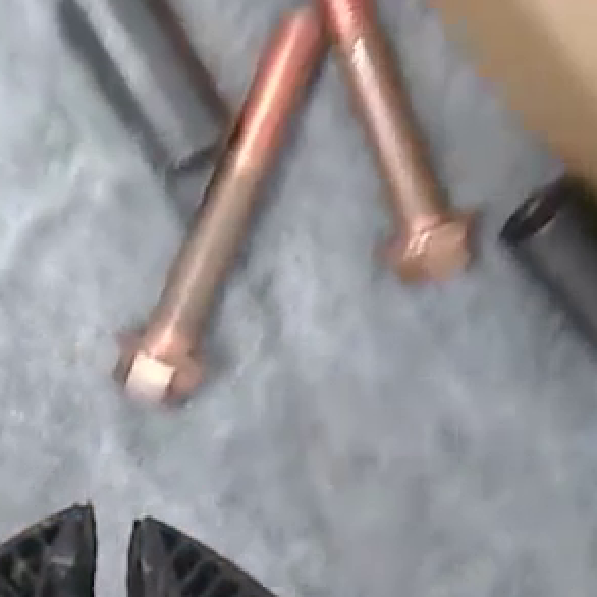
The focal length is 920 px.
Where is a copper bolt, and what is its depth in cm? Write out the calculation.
Position in the image: (157, 369)
Opposite edges: (146, 402), (291, 12)
Apparent size = √((291 − 146)² + (402 − 12)²) = 416 px
True size ≈ 7.7 cm
Distance = focal length × true size / apparent size = 920 × 7.7 / 416 = 17.0 cm
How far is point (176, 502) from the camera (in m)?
0.190
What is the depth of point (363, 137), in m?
0.179
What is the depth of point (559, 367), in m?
0.194
